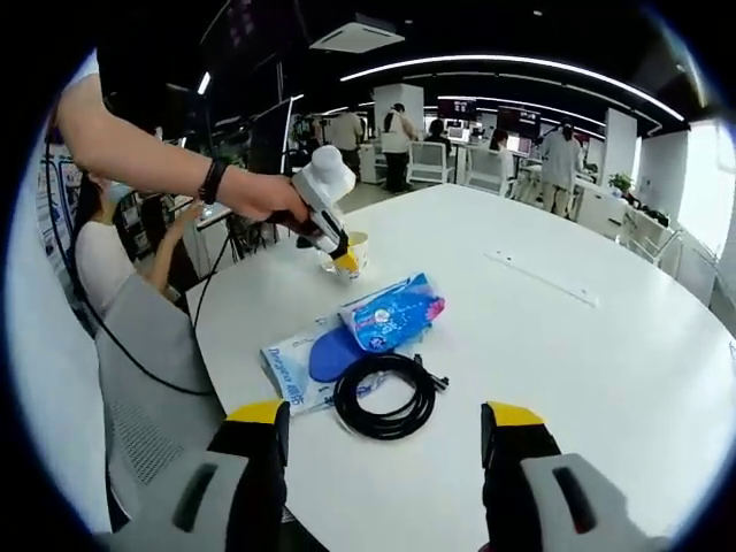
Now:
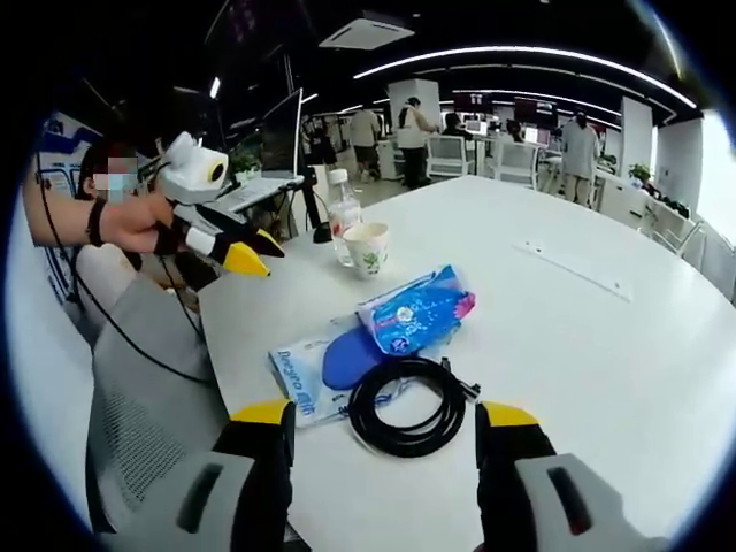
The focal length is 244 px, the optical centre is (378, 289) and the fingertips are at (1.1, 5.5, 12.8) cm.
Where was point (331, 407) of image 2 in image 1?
[318, 397]
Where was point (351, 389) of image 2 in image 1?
[335, 381]
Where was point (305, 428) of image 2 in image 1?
[295, 416]
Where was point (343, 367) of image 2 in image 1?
[327, 362]
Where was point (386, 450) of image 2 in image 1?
[367, 434]
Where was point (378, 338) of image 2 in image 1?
[359, 337]
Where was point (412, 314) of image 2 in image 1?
[388, 316]
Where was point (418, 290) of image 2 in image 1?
[394, 294]
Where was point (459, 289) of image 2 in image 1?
[430, 294]
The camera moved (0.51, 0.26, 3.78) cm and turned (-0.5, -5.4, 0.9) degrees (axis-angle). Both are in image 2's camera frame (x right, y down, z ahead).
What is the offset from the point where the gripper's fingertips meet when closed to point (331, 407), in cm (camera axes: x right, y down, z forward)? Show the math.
Same point in image 1: (318, 397)
Lens distortion: small
Without the rotation = (318, 397) rotated by (0.5, 5.4, -0.9) degrees = (344, 393)
Disparity in y = 393 - 407 = -14 px
Pixels from centre = 393 - 289 = 104 px
Depth = (focal length * move down - pixels from centre * move ahead) / disparity = (244 * 0.26 - 104 * 3.78) / (-14) = (63.44 - 393.12) / (-14) = -329.68 / (-14) = 23.5 cm
Right of the camera: about -5.1 cm
Down from the camera: about 12.6 cm
Offset = (right, down, depth) - fingertips = (-5.1, 12.6, 23.5) - (1.1, 5.5, 12.8) = (-6.2, 7.1, 10.7) cm
Is that point where the fingertips would close? no
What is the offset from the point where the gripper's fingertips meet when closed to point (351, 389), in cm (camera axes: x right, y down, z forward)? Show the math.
Same point in image 1: (335, 381)
Lens distortion: small
Without the rotation = (335, 381) rotated by (0.5, 5.4, -0.9) degrees = (360, 378)
Disparity in y = 378 - 389 = -11 px
Pixels from centre = 378 - 289 = 89 px
Depth = (focal length * move down - pixels from centre * move ahead) / disparity = (244 * 0.26 - 89 * 3.78) / (-11) = (63.44 - 336.42) / (-11) = -272.98 / (-11) = 24.8 cm
Right of the camera: about -3.0 cm
Down from the camera: about 10.9 cm
Offset = (right, down, depth) - fingertips = (-3.0, 10.9, 24.8) - (1.1, 5.5, 12.8) = (-4.1, 5.4, 12.0) cm
Is that point where the fingertips would close? no
